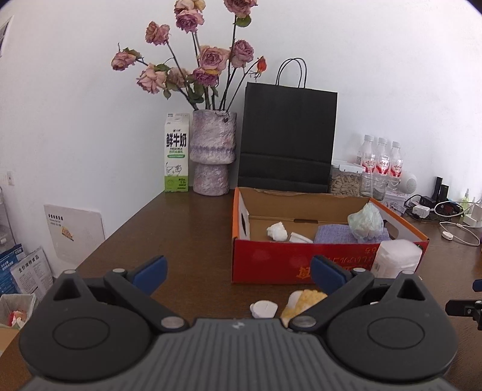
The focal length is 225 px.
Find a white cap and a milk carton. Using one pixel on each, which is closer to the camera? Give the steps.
White cap: pixel (263, 308), depth ≈ 23.4 cm
Milk carton: pixel (176, 153), depth ≈ 62.5 cm
Comparison: 23.4 < 62.5
Closer to the camera: white cap
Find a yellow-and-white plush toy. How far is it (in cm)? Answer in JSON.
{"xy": [304, 301], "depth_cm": 18.6}
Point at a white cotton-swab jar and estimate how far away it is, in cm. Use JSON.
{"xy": [395, 262], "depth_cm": 21.8}
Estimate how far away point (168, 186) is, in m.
0.652
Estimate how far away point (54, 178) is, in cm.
79.6
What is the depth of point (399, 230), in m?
0.357
